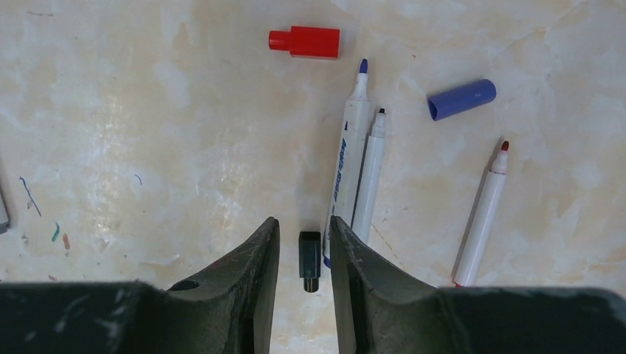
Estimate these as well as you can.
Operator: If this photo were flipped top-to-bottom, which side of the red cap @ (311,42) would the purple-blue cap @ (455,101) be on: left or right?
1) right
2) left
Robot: 1
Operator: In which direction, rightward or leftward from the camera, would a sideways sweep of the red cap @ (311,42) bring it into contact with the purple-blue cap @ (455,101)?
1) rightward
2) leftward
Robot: 1
